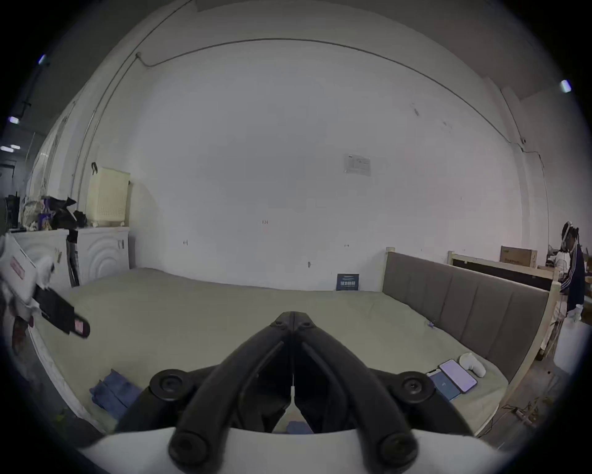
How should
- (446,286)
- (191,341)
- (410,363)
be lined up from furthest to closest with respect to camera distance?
(446,286) > (191,341) > (410,363)

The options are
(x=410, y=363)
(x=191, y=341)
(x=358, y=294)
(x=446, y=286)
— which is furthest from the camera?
(x=358, y=294)

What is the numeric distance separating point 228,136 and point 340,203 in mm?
1025

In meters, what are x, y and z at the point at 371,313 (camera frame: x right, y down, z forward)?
(0.400, 0.404, 0.816)

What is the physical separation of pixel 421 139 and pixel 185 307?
2.280 metres

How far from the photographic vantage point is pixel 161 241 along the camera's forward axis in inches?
47.00

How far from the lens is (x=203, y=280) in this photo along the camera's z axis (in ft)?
3.861

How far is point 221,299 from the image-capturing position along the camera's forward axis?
907mm

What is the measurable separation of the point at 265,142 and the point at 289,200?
0.503 meters

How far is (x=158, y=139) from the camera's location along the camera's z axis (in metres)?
1.153

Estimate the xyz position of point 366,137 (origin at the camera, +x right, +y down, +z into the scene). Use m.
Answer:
(0.586, -0.833, 1.238)

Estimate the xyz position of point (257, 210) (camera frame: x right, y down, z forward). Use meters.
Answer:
(-0.273, -0.191, 1.224)

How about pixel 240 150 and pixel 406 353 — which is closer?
pixel 406 353

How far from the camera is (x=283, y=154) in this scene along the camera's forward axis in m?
1.219

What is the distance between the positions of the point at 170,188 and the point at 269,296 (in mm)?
1177

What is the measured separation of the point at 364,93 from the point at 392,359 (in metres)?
1.960

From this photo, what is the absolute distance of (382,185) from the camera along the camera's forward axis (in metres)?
1.256

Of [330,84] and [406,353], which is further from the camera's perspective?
[330,84]

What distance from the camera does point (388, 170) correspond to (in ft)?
4.115

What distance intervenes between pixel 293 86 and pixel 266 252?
4.793 ft

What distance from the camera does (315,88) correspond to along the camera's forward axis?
119.9 cm

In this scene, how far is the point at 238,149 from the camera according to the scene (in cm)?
120.1

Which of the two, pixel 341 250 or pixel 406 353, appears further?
pixel 341 250
